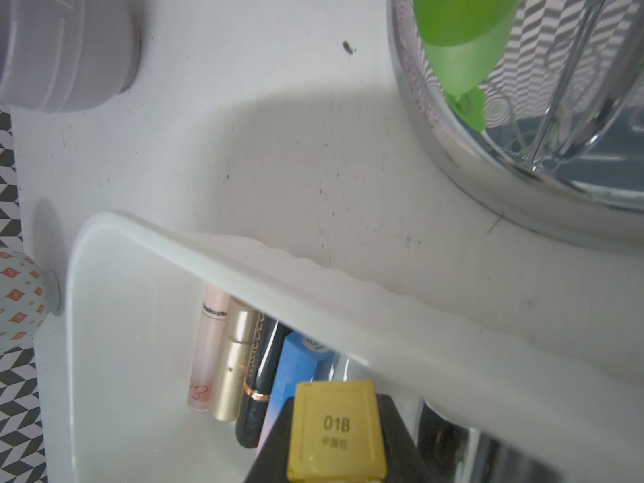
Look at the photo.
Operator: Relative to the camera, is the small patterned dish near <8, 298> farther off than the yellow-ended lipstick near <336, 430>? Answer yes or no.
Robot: Yes.
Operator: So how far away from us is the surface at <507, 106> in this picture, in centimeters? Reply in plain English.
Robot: The surface at <507, 106> lies at roughly 7.6cm from the camera.
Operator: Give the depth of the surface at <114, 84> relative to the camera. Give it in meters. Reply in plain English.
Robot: The z-distance from the camera to the surface at <114, 84> is 0.184m.
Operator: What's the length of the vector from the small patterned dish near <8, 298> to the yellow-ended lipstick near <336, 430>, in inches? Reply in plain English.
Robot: In the real scene, the small patterned dish near <8, 298> and the yellow-ended lipstick near <336, 430> are separated by 14.7in, point to point.
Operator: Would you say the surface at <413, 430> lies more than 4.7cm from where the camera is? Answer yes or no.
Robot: Yes.
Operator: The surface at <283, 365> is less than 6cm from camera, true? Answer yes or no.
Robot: No.
